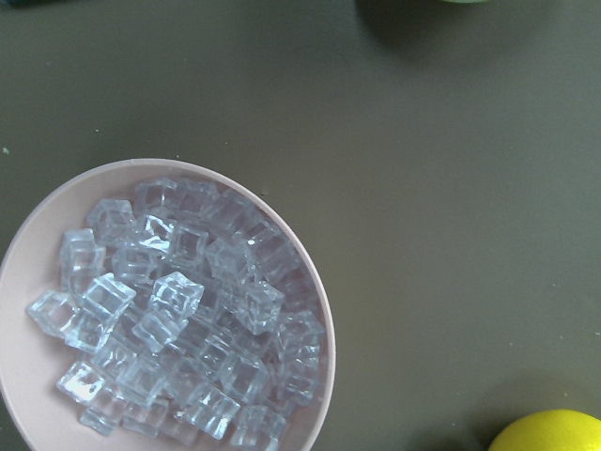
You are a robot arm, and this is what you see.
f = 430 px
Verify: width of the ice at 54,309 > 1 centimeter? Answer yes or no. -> Yes.
